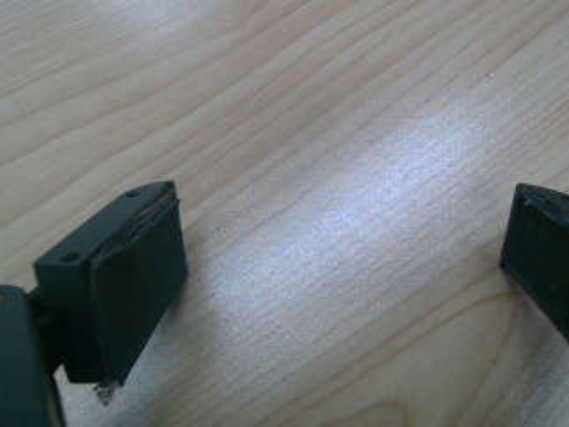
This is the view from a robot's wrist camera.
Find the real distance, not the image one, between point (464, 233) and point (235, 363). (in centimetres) Around 7.0 cm.
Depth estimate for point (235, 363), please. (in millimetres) Around 95 mm.
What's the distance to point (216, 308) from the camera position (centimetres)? Around 10.0 cm.
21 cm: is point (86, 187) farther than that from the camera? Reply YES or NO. NO.
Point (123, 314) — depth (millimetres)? Around 72 mm.
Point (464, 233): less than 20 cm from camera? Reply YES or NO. YES.
